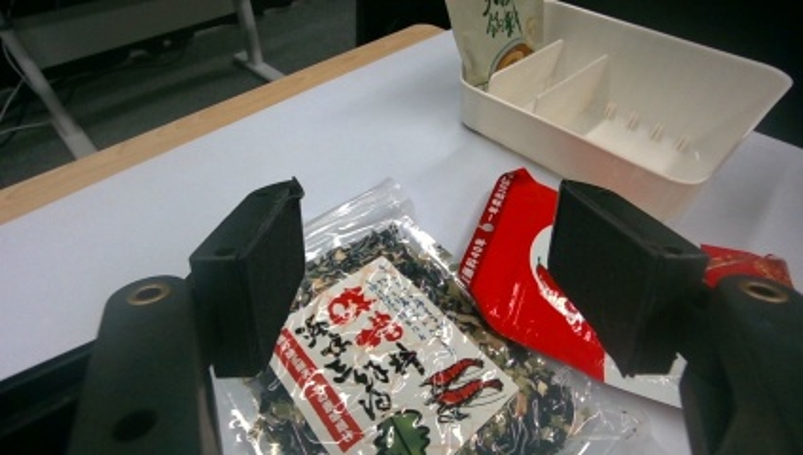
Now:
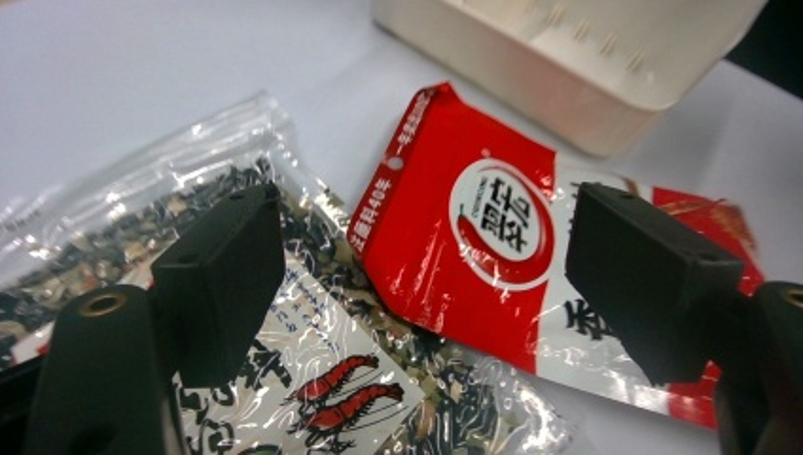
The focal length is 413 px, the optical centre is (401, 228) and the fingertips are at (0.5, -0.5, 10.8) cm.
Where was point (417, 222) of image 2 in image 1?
[507, 268]
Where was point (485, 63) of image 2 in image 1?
[552, 152]
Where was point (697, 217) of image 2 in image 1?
[742, 267]
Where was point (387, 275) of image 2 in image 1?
[487, 304]
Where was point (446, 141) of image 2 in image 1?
[524, 211]
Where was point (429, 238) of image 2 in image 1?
[516, 279]
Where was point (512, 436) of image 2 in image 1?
[586, 423]
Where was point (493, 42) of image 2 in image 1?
[555, 136]
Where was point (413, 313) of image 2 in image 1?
[508, 331]
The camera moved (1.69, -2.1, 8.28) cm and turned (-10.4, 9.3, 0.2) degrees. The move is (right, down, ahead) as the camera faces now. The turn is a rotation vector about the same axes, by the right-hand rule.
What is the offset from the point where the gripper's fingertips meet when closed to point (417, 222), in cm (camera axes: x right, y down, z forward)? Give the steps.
In image 1: (507, 268)
Lens distortion: small
Without the rotation = (507, 268) rotated by (10.4, -9.3, -0.2) degrees = (438, 192)
Parallax in y = 192 − 222 = -30 px
Pixels from centre = 192 − 228 = -36 px
Depth = (focal length × move down − pixels from centre × move ahead) / parallax = (413 × (-2.1) − (-36) × 8.28) / (-30) = (-867.3 − (-298.08)) / (-30) = -569.22 / (-30) = 19.0 cm
Right of the camera = (x − centre x) × depth / focal length = (417 − 401) × 19.0 / 413 = 0.7 cm
Down from the camera = (y − centre y) × depth / focal length = (222 − 228) × 19.0 / 413 = -0.3 cm
Offset = (right, down, depth) − fingertips = (0.7, -0.3, 19.0) − (0.5, -0.5, 10.8) = (0.2, 0.2, 8.2) cm
If I closed now, would that point be between the fingertips? no
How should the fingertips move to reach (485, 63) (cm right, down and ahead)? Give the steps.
In image 1: (552, 152)
Lens distortion: small, but the shift is too small to rely on once the turn is undone
Depth ≈ 27.2 cm
Right of the camera = (x − centre x) × depth / focal length = (485 − 401) × 27.2 / 413 = 5.5 cm
Down from the camera = (y − centre y) × depth / focal length = (63 − 228) × 27.2 / 413 = -10.9 cm
Offset = (right, down, depth) − fingertips = (5.5, -10.9, 27.2) − (0.5, -0.5, 10.8) = (5.0, -10.4, 16.4) cm
If I closed now, would that point be between the fingertips? no
